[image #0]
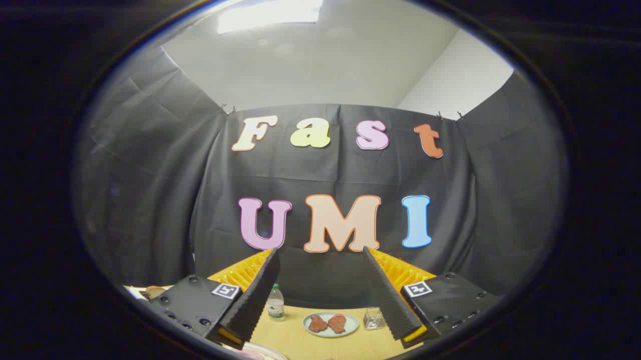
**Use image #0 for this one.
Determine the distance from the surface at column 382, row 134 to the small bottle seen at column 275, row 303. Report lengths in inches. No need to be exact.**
Just about 38 inches.

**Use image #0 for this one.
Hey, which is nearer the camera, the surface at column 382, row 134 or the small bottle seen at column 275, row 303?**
The small bottle seen at column 275, row 303.

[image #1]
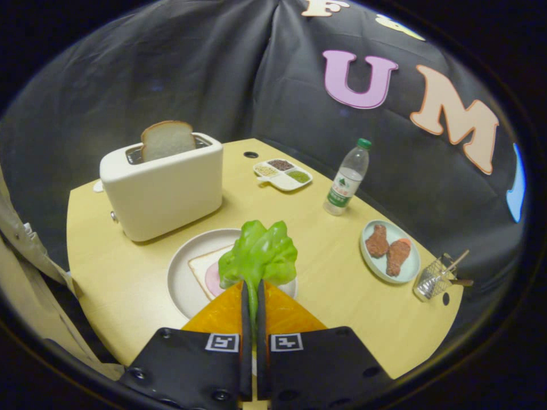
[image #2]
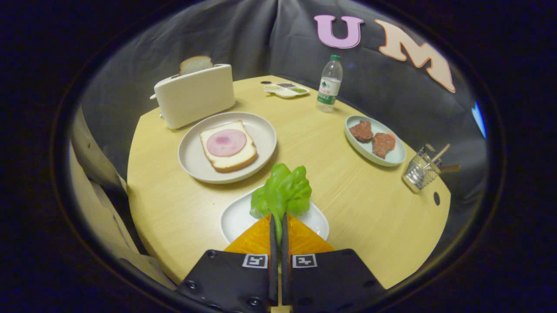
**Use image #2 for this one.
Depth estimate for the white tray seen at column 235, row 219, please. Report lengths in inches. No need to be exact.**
Approximately 7 inches.

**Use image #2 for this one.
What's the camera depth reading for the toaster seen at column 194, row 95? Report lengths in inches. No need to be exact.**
10 inches, roughly.

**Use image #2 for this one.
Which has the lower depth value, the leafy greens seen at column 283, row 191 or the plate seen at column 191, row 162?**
The closer one is the leafy greens.

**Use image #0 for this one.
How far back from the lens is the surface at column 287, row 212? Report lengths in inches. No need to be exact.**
Somewhere near 27 inches.

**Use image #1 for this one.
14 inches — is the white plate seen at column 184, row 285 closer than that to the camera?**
yep

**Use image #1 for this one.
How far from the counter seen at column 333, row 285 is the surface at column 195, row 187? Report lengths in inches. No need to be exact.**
About 12 inches apart.

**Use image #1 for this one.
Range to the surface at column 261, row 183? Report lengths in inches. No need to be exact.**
Roughly 20 inches from the viewpoint.

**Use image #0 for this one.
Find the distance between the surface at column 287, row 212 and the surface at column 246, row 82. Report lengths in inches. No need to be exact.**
Roughly 76 inches in a straight line.

